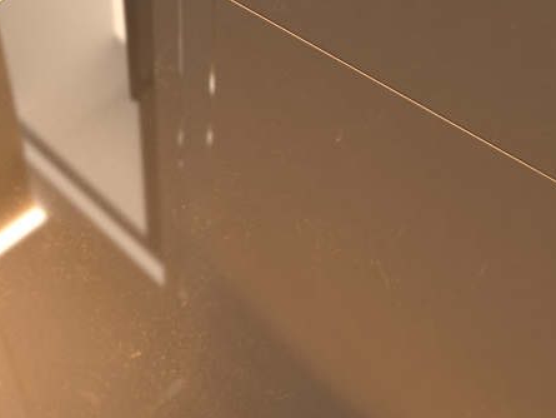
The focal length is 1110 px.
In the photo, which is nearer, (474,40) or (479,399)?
(479,399)

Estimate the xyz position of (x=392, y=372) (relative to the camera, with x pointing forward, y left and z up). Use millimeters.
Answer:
(1618, -169, -239)

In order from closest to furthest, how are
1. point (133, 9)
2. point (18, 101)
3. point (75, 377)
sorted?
1. point (75, 377)
2. point (18, 101)
3. point (133, 9)

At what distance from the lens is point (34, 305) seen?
5.37 feet

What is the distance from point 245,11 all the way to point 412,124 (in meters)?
0.37

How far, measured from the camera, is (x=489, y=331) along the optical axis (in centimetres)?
166

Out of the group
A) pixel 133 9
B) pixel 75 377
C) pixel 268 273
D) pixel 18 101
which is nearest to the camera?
pixel 75 377

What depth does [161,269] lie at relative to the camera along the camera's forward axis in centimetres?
168

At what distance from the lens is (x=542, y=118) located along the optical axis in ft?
6.19

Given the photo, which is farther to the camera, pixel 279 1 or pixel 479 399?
pixel 279 1

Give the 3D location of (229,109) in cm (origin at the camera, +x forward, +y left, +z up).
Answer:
(185, 8, 17)

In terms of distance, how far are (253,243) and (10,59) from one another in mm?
530

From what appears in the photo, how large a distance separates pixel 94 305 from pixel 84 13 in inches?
22.3

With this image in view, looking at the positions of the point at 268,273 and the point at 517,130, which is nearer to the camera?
the point at 268,273

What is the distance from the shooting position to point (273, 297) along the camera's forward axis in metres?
1.67

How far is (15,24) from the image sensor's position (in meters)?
1.91

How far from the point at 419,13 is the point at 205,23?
0.39 m

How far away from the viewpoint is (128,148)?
179 centimetres

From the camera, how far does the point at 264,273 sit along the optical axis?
1.69 metres

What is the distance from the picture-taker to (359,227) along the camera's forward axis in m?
1.75

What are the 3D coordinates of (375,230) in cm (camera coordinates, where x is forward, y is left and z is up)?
(174, -15, -3)

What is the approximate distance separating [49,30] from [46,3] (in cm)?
6

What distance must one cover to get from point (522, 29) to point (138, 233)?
80 cm
